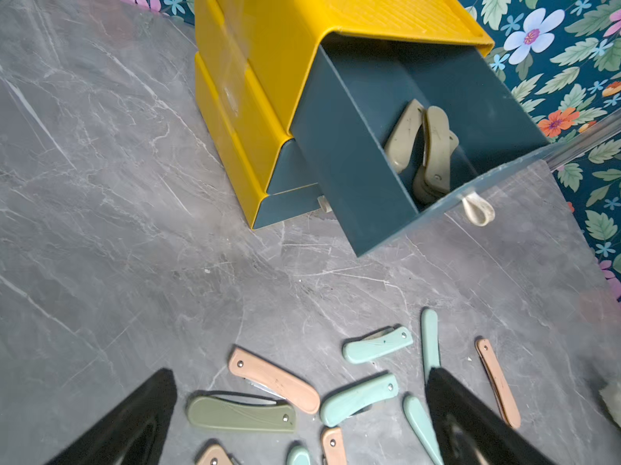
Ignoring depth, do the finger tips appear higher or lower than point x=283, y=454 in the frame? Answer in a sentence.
The finger tips are higher in the frame.
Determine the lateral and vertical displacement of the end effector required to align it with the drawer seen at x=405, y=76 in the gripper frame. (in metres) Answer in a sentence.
The sideways and vertical offset from the gripper's axis to the drawer seen at x=405, y=76 is 0.104 m to the right and 0.103 m up.
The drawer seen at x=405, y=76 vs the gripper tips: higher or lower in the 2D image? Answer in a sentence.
In the 2D image, the drawer seen at x=405, y=76 appears higher than the gripper tips.
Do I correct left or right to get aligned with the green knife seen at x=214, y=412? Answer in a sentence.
From the hand's current position, the green knife seen at x=214, y=412 is to the left.
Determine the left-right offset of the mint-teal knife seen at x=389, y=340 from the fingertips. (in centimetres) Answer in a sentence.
With respect to the gripper tips, the lateral displacement of the mint-teal knife seen at x=389, y=340 is 10.1 cm to the right.
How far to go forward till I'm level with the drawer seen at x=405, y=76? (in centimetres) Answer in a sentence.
The forward offset of the drawer seen at x=405, y=76 from the gripper's fingertips along the approach axis is 25.1 cm.
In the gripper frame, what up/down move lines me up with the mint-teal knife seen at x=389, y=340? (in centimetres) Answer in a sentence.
The TCP, moving up or down in the gripper's own frame to center on the mint-teal knife seen at x=389, y=340, needs to go 16.2 cm down.
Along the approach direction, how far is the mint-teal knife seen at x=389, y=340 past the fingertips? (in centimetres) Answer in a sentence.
Depth-wise, along the approach, the mint-teal knife seen at x=389, y=340 lies in front of the fingers by 16.5 cm.
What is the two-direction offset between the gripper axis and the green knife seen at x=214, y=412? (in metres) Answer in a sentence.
Aligning the claw with the green knife seen at x=214, y=412 in the tool frame takes 0.083 m to the left and 0.152 m down.
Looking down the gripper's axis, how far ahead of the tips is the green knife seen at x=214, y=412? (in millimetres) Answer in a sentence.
Ignoring sideways offset, the green knife seen at x=214, y=412 is ahead of the fingertips along the approach axis by 79 mm.
